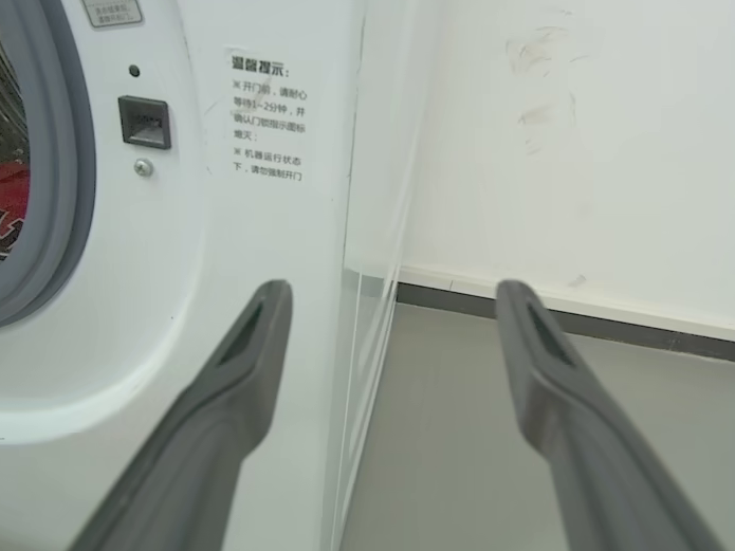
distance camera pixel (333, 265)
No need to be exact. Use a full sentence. Seen from the camera, pixel (333, 265) lies at a depth of 24cm.
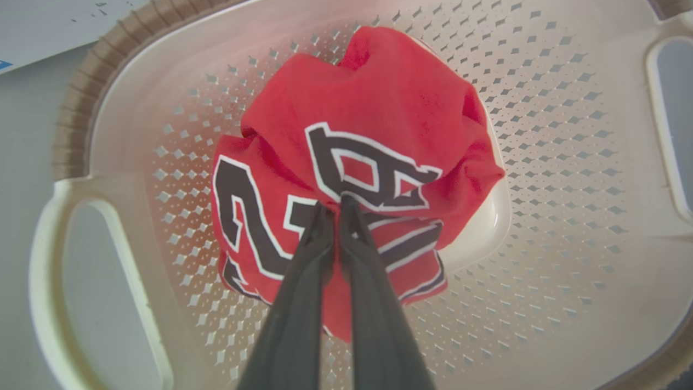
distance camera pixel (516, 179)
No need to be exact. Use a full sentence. Seen from the camera, pixel (516, 179) lies at a depth of 26cm.
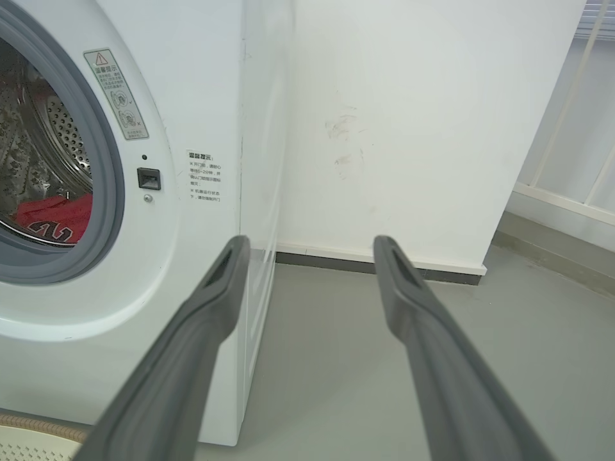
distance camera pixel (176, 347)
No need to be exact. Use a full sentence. Seen from the camera, pixel (176, 347) lies at a depth of 7cm.
